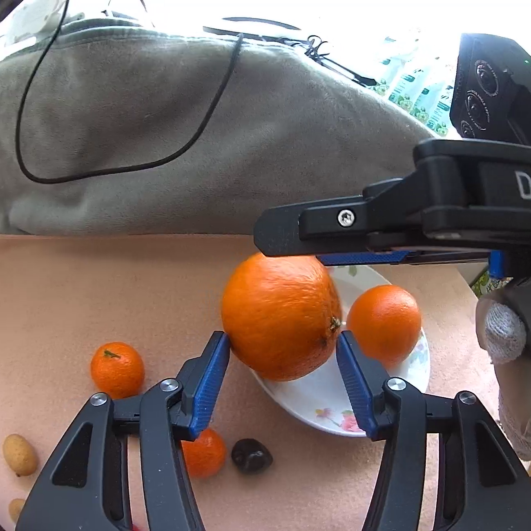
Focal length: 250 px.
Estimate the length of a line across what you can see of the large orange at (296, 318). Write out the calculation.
Real span ≈ 5.9 cm
Endpoints: (221, 314), (340, 321)
Span in the image = sqrt((340 - 221)^2 + (321 - 314)^2) = 119 px
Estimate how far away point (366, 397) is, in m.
0.07
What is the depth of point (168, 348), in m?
0.16
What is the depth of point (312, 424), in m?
0.13
